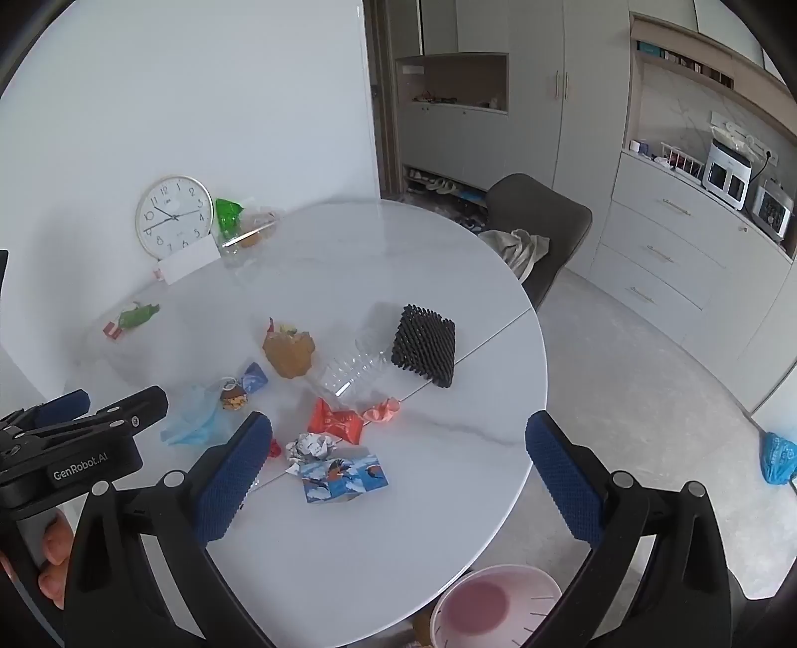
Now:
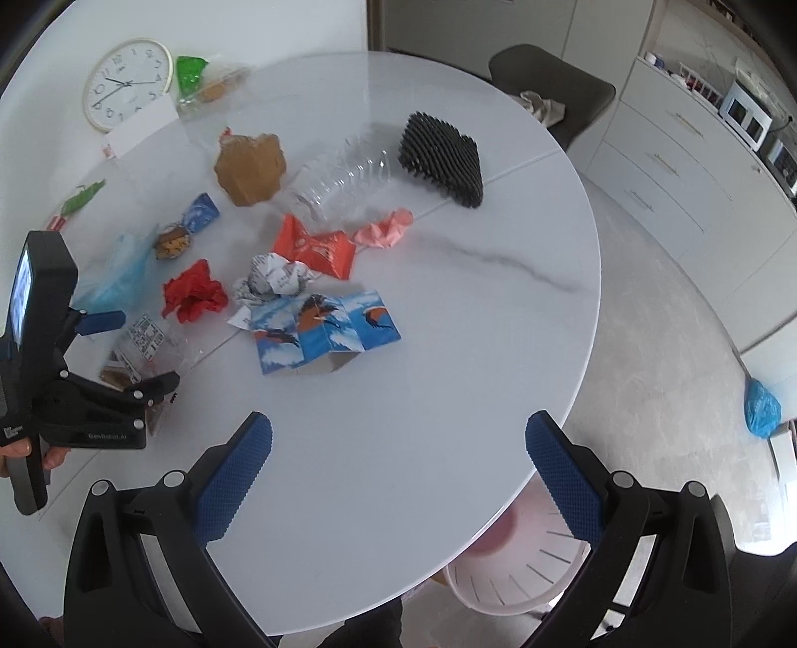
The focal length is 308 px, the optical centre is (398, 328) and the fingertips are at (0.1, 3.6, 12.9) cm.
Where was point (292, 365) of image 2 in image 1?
[324, 499]
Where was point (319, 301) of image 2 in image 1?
[340, 463]
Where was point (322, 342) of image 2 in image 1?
[341, 488]
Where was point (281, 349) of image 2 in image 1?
[318, 490]
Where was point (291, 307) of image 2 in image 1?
[323, 467]
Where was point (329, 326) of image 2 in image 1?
[345, 478]
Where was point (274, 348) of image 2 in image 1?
[314, 489]
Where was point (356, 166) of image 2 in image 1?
[362, 367]
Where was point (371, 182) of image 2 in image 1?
[373, 374]
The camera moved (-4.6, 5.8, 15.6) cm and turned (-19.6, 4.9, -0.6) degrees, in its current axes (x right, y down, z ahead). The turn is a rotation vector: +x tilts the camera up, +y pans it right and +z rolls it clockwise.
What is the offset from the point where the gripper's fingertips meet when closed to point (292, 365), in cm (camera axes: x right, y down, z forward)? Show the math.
In image 1: (324, 499)
Lens distortion: too large to triangulate
Estimated depth ~ 18.2 cm
Right of the camera ~ -6.5 cm
Down from the camera ~ 2.3 cm
Offset = (right, down, depth) - fingertips = (-6.5, 2.3, 18.2) - (0.1, 3.6, 12.9) = (-6.6, -1.3, 5.3) cm
Is that point where the fingertips would close? no
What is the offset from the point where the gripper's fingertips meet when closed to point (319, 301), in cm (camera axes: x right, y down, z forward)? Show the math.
In image 1: (340, 463)
Lens distortion: too large to triangulate
Estimated depth ~ 20.8 cm
Right of the camera = (x - centre x) * depth / focal length = (319 - 398) * 20.8 / 308 = -5.3 cm
Down from the camera = (y - centre y) * depth / focal length = (301 - 328) * 20.8 / 308 = -1.8 cm
Offset = (right, down, depth) - fingertips = (-5.3, -1.8, 20.8) - (0.1, 3.6, 12.9) = (-5.4, -5.4, 7.9) cm
Is that point where the fingertips would close? no
